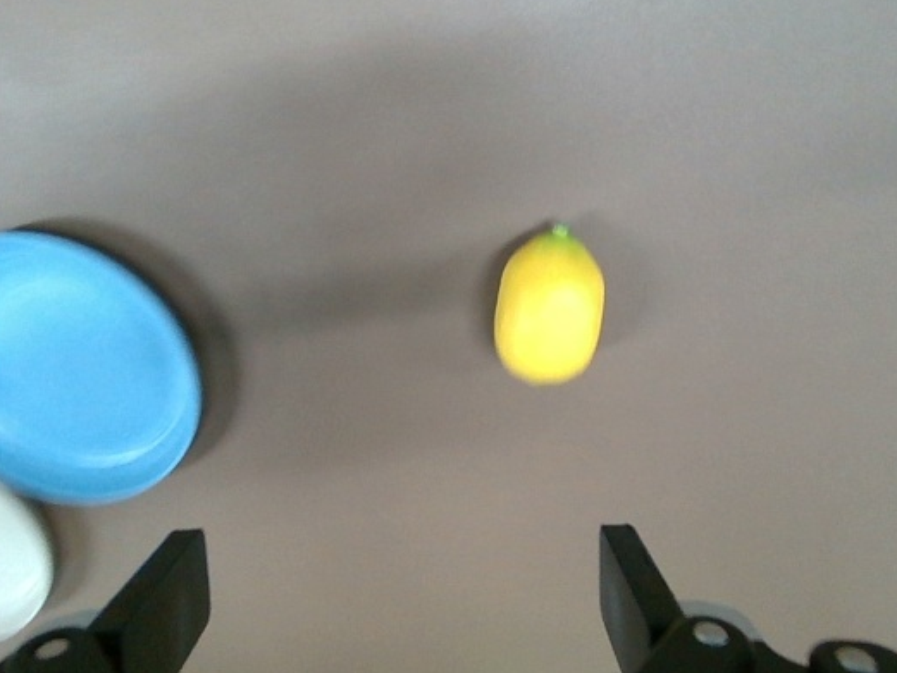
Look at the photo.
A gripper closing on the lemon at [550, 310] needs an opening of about 59 mm.
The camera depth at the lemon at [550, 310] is 345 mm.
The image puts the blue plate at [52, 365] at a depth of 449 mm.
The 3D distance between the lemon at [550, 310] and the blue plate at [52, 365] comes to 340 mm.
